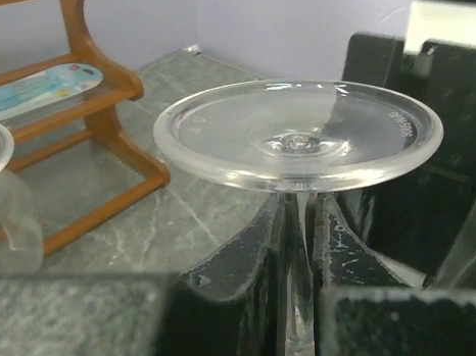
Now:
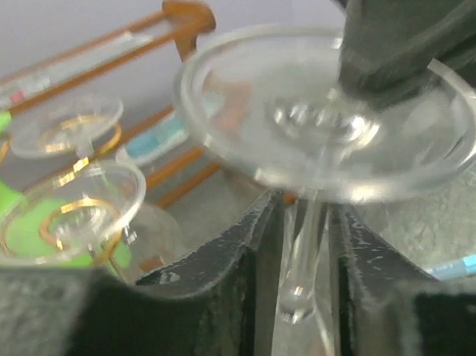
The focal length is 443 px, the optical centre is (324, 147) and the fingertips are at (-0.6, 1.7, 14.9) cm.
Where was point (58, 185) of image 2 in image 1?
out of view
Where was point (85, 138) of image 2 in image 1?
out of view
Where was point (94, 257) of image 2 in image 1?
out of view
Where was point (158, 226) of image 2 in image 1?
[6, 192]
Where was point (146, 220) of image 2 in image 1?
out of view
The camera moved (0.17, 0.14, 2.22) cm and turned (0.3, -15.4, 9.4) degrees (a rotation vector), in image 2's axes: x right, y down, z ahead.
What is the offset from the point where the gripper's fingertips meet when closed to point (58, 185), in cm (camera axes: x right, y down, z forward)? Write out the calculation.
Same point in image 1: out of view, so can't triangulate
Depth ≈ 22.6 cm
Right of the camera = (x - centre x) * depth / focal length = (58 - 324) * 22.6 / 443 = -13.6 cm
Down from the camera = (y - centre y) * depth / focal length = (185 - 147) * 22.6 / 443 = 1.9 cm
From the fingertips = (right, down, depth) - fingertips = (-13.6, 1.9, 22.6) - (-0.6, 1.7, 14.9) = (-13.0, 0.2, 7.7) cm
Is that point where the fingertips would close? no
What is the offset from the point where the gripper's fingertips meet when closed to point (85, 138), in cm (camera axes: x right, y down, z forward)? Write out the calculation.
Same point in image 1: out of view, so can't triangulate
Depth ≈ 27.4 cm
Right of the camera ≈ -15.0 cm
Down from the camera ≈ -0.6 cm
From the fingertips = (right, down, depth) - fingertips = (-15.0, -0.6, 27.4) - (-0.6, 1.7, 14.9) = (-14.4, -2.3, 12.5) cm
Is that point where the fingertips would close? no
